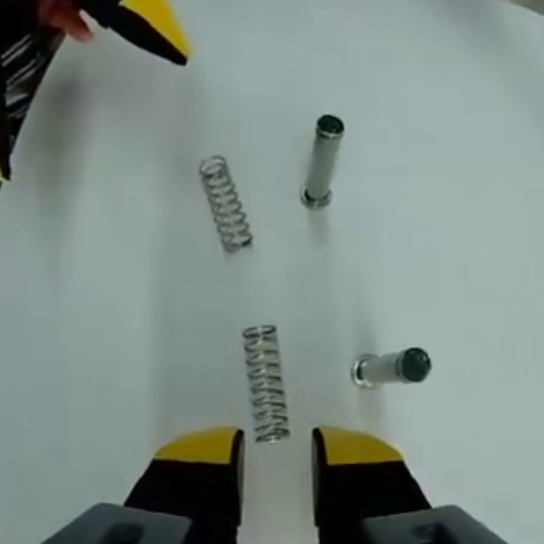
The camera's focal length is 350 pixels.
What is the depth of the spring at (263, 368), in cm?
16.1
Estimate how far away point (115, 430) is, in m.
0.14
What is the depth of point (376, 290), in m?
0.17
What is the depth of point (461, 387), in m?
0.15
